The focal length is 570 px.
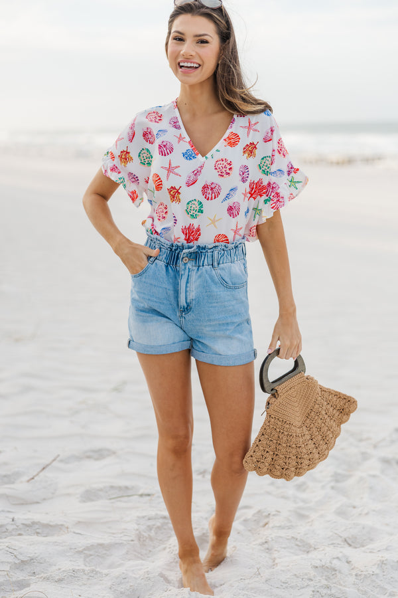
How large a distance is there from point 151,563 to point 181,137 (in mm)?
1709

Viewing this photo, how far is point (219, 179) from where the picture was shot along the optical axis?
198 centimetres

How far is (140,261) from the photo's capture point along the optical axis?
6.79ft

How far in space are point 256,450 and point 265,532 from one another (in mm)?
711

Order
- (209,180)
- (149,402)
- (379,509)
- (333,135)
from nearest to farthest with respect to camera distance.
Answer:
(209,180) < (379,509) < (149,402) < (333,135)

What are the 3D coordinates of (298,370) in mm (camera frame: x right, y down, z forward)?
(394, 281, 2250)

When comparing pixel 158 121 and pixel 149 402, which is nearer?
pixel 158 121

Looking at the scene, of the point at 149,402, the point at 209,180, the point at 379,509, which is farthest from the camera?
the point at 149,402

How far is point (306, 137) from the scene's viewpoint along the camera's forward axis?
42750 mm

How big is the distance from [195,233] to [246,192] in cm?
24

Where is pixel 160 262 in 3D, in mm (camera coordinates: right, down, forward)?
(-137, -130, 2053)

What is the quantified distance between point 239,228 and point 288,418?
0.74 m

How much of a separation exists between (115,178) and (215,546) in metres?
1.57

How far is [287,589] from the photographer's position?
7.10 ft

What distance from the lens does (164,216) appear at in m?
2.08

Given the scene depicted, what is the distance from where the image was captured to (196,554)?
2.31 m

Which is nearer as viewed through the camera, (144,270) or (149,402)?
(144,270)

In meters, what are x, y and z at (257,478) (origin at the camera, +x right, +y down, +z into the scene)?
(0.32, 0.98, 3.12)

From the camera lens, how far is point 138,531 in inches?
103

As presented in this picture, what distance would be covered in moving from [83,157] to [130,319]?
87.1 ft

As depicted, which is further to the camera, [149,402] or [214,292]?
[149,402]

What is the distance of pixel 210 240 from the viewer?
203 centimetres

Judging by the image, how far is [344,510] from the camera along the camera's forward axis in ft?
9.12
